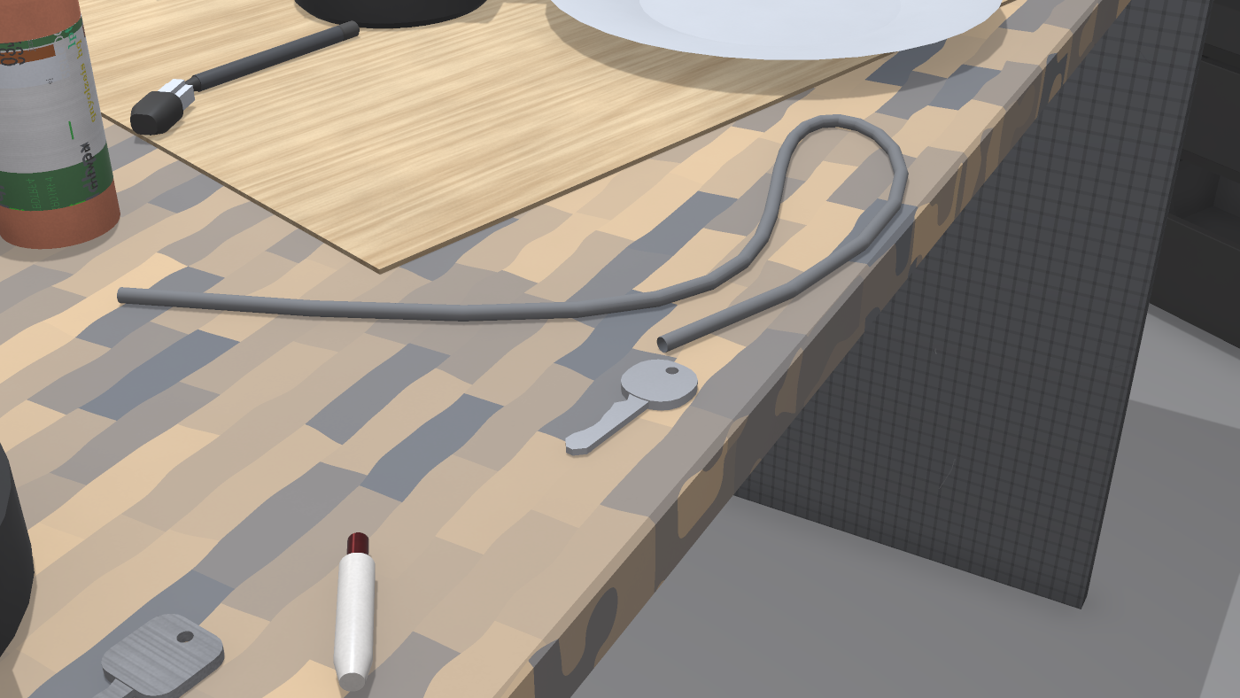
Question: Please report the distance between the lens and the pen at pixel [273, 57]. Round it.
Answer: approx. 67 centimeters

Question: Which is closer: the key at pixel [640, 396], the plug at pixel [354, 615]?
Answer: the plug

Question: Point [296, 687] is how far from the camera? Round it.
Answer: approx. 35 centimeters

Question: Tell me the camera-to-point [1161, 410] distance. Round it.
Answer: approx. 159 centimeters

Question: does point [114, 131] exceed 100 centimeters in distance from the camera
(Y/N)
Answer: N

